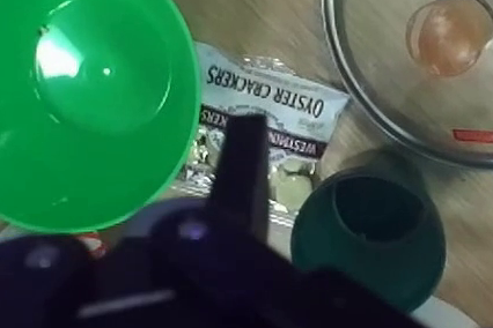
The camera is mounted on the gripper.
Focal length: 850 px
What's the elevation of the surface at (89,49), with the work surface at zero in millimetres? 15mm
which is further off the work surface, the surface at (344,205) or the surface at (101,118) the surface at (344,205)
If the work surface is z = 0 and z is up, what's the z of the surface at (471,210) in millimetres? 0mm
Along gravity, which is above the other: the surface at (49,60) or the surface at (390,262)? the surface at (390,262)
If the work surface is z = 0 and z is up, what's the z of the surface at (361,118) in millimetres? 0mm
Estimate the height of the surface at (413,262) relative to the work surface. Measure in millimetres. 68mm
